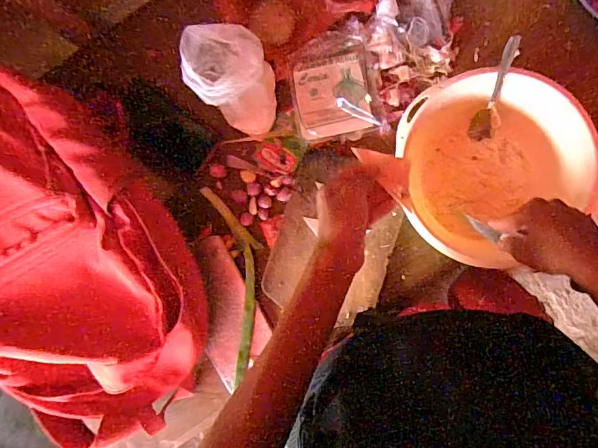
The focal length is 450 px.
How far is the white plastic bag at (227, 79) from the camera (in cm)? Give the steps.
Edges: (241, 25), (241, 132)
Physical size parallel to the image plane ≈ 14.2 cm
Apparent size = 132 - 25 = 107 px
Distance from the camera = focal length × physical size / apparent size = 450 × 14.2 / 107 = 59.7 cm
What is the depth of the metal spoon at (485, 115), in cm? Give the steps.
Edges: (521, 37), (474, 140)
Physical size parallel to the image plane ≈ 14.5 cm
Apparent size = √((521 - 474)² + (140 - 37)²) = 113 px
Distance from the camera = focal length × physical size / apparent size = 450 × 14.5 / 113 = 57.7 cm
